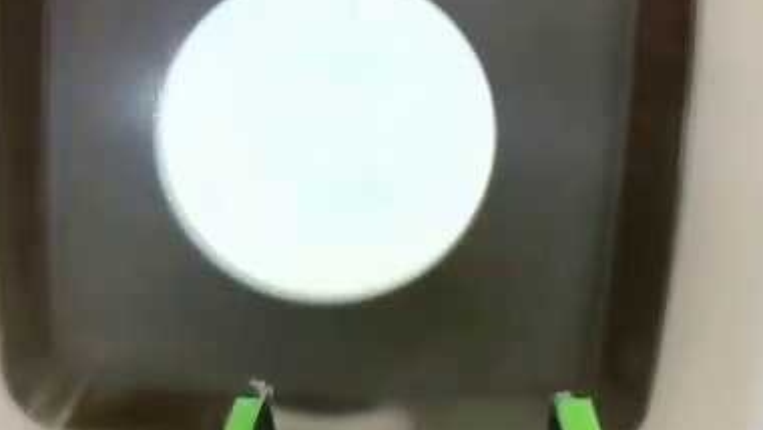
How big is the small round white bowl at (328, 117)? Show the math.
Real span ~ 11.4 cm
Edge pixels: (206, 254), (444, 15)
Apparent span = sqrt((444 - 206)**2 + (254 - 15)**2) = 337 px
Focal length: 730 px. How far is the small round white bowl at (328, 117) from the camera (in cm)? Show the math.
Distance from the camera = focal length * real span / apparent span = 730 * 11.4 / 337 = 24.7 cm
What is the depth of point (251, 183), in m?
0.241
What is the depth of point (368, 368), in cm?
32.1
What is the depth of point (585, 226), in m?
0.312
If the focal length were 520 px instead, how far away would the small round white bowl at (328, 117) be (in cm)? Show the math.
Distance from the camera = focal length * real span / apparent span = 520 * 11.4 / 337 = 17.6 cm
